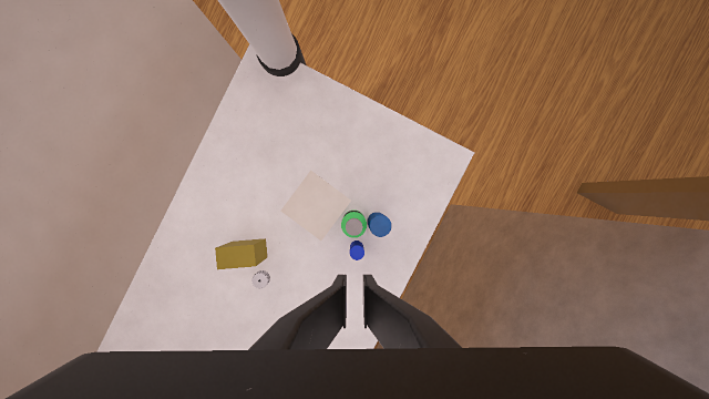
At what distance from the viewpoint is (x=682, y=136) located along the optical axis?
146.7cm

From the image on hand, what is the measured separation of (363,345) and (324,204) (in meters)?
0.32

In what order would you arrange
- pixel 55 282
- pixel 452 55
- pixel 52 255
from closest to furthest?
1. pixel 52 255
2. pixel 55 282
3. pixel 452 55

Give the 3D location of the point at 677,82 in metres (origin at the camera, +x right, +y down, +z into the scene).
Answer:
(1.888, -0.683, 1.461)

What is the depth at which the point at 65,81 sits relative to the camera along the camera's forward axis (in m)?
0.39

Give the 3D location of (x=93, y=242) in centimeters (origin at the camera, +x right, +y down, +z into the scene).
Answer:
(-60.0, 9.8, 57.5)

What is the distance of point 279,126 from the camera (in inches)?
20.94

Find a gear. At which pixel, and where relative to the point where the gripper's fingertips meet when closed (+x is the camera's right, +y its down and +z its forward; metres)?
[260,279], offset (-0.196, 0.115, 0.381)

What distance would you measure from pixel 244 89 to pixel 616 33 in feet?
6.94

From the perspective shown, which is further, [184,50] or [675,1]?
[675,1]

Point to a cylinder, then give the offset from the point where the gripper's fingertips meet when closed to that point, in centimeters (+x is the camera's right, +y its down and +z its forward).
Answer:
(379, 224), offset (4.6, -0.7, 32.2)

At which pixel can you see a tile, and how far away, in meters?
(316, 205), 0.533 meters

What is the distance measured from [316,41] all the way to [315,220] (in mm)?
1326

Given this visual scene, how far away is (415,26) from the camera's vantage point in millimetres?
1444

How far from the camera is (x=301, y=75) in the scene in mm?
530

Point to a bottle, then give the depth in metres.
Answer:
[353, 224], 0.438 metres

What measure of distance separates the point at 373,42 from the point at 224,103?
3.994ft

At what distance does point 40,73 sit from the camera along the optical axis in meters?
0.36

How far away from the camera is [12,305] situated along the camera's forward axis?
476mm

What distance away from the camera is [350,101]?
20.93 inches

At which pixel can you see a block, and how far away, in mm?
(240,254), 471 mm

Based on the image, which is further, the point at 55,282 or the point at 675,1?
the point at 675,1
